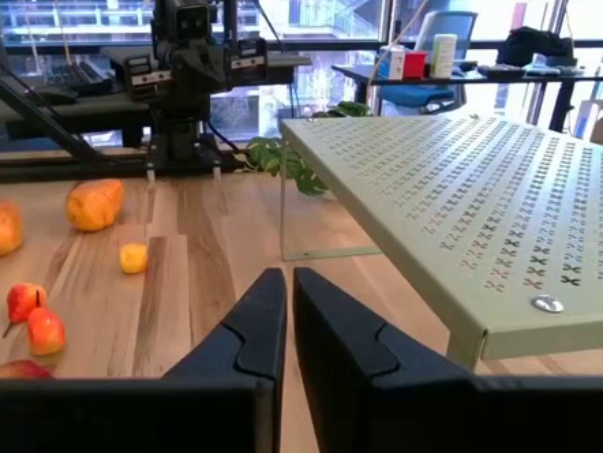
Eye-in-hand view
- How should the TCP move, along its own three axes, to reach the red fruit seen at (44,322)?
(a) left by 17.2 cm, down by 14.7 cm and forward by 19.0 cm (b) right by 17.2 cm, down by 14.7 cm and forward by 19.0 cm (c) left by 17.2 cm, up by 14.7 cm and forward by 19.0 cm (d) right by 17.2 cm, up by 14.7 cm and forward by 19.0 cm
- (a)
